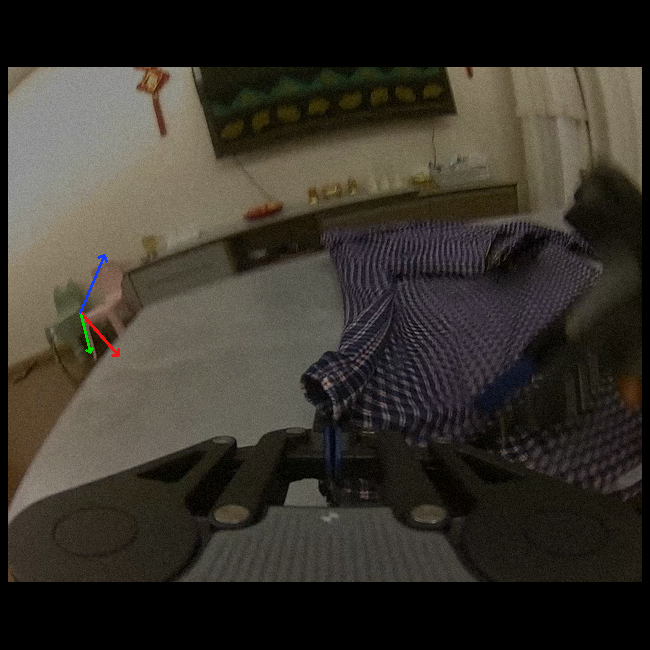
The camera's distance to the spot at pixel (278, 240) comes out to 1.73 m.
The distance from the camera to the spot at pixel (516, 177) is 1.80 m.
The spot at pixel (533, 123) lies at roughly 1.37 m from the camera.
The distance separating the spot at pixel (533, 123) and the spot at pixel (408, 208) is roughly 0.98 m.
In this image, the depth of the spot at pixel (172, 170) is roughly 1.64 m.
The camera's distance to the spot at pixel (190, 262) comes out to 1.60 m.
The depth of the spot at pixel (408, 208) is 1.57 m.
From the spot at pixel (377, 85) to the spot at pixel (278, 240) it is 1.04 m.
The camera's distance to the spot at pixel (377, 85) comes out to 1.44 m.
